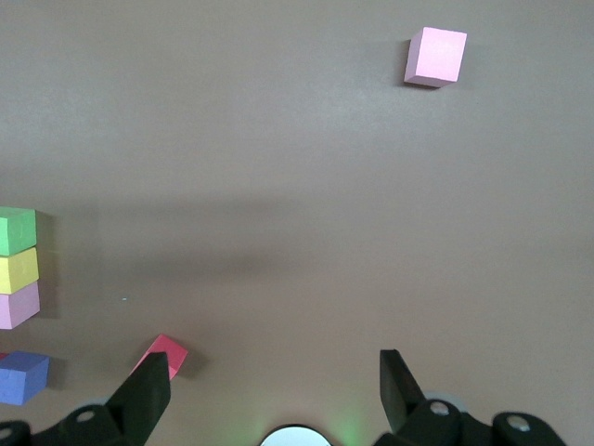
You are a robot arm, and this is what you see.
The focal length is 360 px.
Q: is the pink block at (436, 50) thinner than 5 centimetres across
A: no
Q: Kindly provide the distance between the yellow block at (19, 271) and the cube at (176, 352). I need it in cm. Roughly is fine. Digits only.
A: 28
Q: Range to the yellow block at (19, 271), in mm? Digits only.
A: 575
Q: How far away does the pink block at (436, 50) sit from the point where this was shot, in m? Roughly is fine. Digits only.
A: 0.48
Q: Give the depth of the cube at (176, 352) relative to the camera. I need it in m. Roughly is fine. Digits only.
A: 0.62
